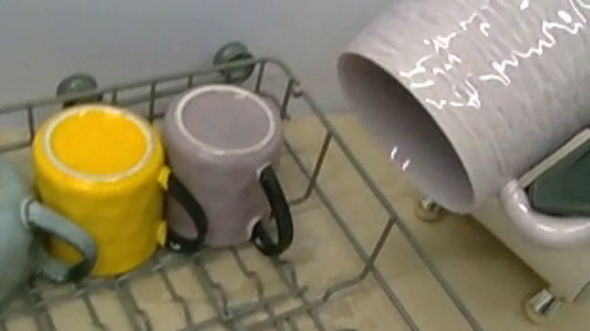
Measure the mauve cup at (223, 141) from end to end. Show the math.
Real span ≈ 11.4 cm
Edge pixels: (217, 86), (235, 244)
Span in the image = √((235 - 217)² + (244 - 86)²) = 159 px
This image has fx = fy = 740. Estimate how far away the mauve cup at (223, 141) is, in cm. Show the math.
Depth = focal length · real span / span in the image = 740 · 11.4 / 159 = 53.1 cm
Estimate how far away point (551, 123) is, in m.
0.287
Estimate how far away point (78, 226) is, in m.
0.459
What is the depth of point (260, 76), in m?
0.564
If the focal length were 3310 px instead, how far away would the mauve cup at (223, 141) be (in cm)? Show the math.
Depth = focal length · real span / span in the image = 3310 · 11.4 / 159 = 237.3 cm
